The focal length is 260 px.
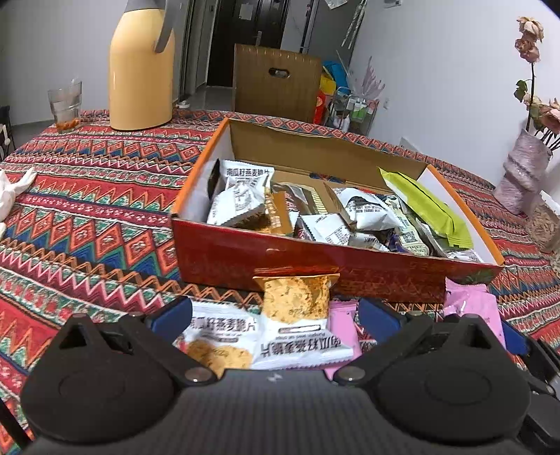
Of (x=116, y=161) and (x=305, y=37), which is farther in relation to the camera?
(x=305, y=37)

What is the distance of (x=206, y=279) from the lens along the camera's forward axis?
0.667ft

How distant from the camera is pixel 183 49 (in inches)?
103.46

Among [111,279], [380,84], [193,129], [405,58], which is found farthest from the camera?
[380,84]

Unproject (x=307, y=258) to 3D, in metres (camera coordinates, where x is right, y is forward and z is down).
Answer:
(0.022, 0.181, 0.017)

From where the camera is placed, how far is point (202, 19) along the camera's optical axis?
2.762 m

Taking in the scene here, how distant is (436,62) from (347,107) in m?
0.863

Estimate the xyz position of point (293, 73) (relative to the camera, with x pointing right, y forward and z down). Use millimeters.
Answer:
(72, 970, -689)

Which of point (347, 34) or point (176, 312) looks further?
point (347, 34)

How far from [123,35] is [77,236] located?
0.377 m

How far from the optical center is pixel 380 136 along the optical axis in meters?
1.713

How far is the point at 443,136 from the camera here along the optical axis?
1039mm

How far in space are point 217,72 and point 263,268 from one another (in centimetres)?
484.9

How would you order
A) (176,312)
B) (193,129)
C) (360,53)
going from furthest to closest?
1. (360,53)
2. (193,129)
3. (176,312)

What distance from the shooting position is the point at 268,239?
0.557 feet

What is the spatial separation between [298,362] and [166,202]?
228mm

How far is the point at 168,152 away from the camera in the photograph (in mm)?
372

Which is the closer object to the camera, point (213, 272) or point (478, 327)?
point (478, 327)

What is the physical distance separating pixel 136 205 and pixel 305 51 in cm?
288.3

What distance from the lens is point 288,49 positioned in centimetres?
371.7

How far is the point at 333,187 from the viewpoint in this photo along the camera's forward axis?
378 mm

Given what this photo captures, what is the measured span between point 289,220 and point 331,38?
298.6 cm

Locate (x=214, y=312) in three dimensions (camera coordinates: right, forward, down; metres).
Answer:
(-0.043, 0.173, 0.055)
